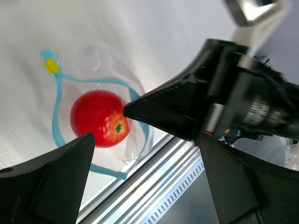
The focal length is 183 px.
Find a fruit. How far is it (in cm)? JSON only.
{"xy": [99, 118], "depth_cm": 21.7}
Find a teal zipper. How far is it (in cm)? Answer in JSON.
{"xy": [55, 116], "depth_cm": 31.0}
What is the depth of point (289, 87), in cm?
17.2
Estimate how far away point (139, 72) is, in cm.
38.7
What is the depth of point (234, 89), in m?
0.151
